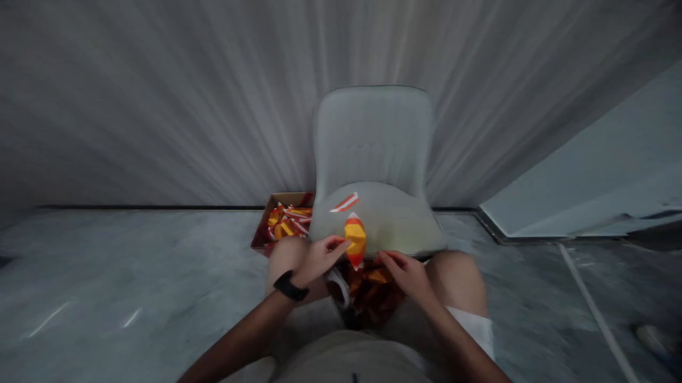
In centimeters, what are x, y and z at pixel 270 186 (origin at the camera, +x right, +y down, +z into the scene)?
(-41.7, -3.7, 100.9)

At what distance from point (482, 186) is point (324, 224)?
949 mm

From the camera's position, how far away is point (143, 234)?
1.248m

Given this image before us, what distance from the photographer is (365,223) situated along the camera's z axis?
589 millimetres

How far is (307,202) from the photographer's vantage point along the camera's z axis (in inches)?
40.54

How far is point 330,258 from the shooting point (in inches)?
13.77

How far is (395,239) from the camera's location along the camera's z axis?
1.782 feet

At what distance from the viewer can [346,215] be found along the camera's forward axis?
2.035ft

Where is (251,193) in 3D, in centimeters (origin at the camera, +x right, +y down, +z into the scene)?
(-56.5, 1.3, 108.1)

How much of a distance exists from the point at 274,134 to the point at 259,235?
60.0cm

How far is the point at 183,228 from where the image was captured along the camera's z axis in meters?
1.246

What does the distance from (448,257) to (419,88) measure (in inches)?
25.87

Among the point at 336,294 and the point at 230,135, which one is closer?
the point at 336,294

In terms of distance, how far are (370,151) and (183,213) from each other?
5.552 ft

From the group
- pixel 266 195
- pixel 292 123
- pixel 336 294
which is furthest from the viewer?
pixel 266 195

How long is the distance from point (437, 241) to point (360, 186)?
384 millimetres

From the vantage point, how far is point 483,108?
0.578 meters

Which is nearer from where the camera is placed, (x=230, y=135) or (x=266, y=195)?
(x=230, y=135)

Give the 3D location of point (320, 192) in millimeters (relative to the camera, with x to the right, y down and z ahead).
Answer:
(-75, 6, 671)

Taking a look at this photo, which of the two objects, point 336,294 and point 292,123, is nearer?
point 336,294

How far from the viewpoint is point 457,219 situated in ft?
3.549

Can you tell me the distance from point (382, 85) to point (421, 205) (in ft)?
1.830

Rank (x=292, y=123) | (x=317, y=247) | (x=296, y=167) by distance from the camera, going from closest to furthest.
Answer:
1. (x=317, y=247)
2. (x=292, y=123)
3. (x=296, y=167)
